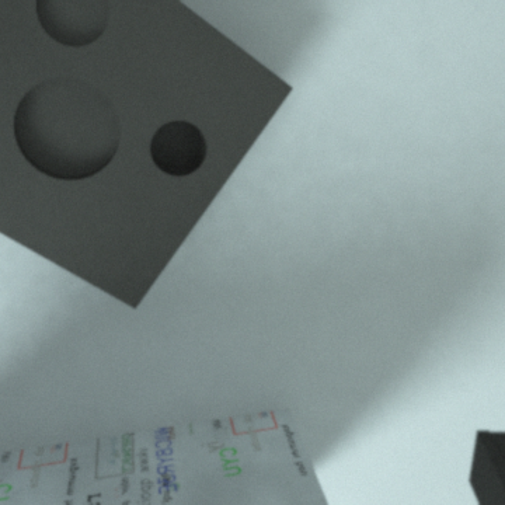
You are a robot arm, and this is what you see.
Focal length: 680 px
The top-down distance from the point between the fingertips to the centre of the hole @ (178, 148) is 0.7 inches.
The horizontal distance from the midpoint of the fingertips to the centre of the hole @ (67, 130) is 1.5 inches.
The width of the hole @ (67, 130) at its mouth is 1.6 inches.
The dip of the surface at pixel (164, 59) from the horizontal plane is 0°.
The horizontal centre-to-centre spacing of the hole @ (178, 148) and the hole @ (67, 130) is 1.8 inches.
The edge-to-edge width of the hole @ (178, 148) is 0.9 inches.
